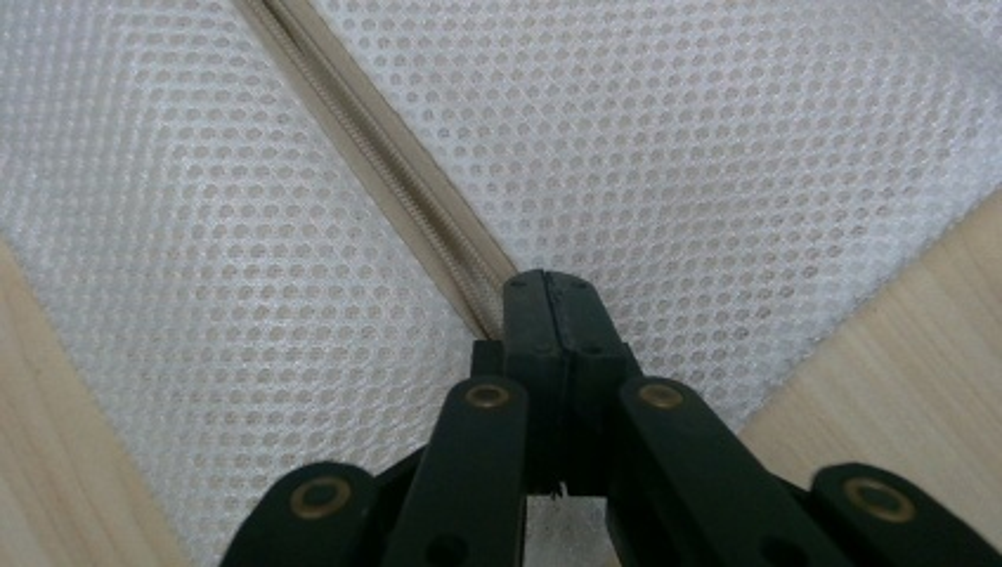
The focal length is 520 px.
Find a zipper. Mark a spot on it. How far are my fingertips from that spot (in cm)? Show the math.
Where the fingertips would meet: at (540, 313), depth ≈ 11.2 cm
Zipper: at (391, 192), depth ≈ 10.3 cm
Forward = object depth - fingertip depth = 10.3 - 11.2 = -0.9 cm
Right of the fingertips ≈ -3.1 cm
Down from the fingertips ≈ -2.5 cm
Straight-line distance = √(forward² + right² + down²) = √((-0.9)² + (-3.1)² + (-2.5)²) = 4.1 cm
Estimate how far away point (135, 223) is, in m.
0.103
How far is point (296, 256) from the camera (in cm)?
10.1
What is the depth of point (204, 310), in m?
0.100
